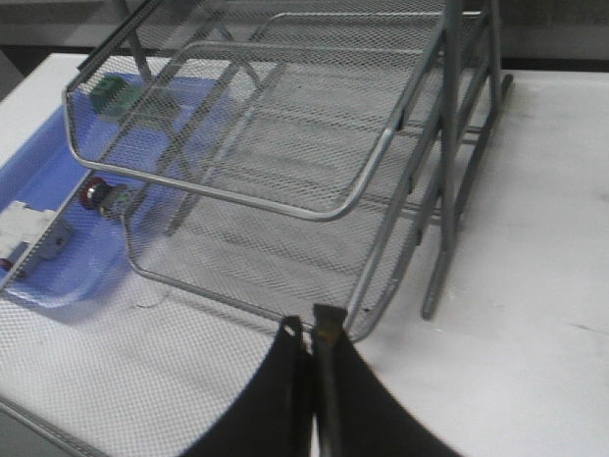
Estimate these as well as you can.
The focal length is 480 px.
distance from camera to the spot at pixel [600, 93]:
18.4 inches
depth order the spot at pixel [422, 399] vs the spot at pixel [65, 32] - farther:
The spot at pixel [65, 32]
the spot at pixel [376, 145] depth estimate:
10.0 inches
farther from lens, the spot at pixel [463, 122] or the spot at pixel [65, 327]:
The spot at pixel [65, 327]
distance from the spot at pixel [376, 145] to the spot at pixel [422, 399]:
7.7 inches
